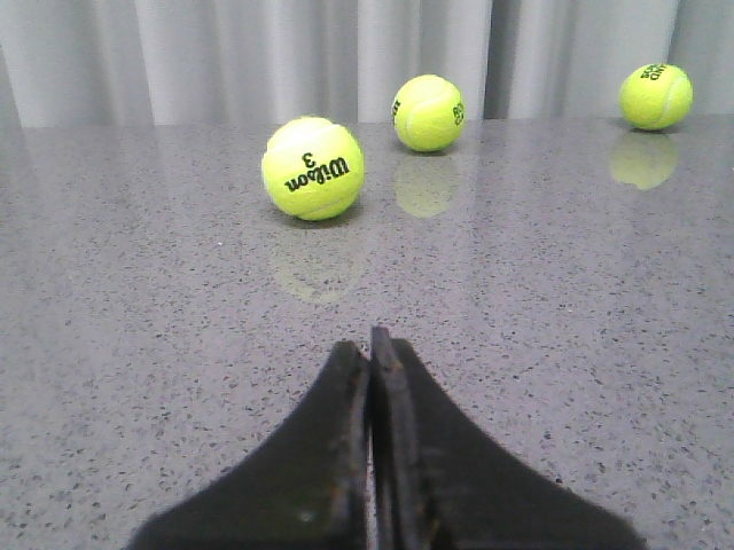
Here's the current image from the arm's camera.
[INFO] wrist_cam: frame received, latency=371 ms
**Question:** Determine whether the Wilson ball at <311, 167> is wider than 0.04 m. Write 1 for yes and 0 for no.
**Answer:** 1

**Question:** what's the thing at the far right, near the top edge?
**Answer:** a tennis ball

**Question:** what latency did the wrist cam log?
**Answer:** 371 ms

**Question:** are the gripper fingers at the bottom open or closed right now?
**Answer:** They look closed, with the two fingers meeting at the middle.

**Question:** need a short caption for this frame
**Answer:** Three yellow-green balls on a speckled gray surface

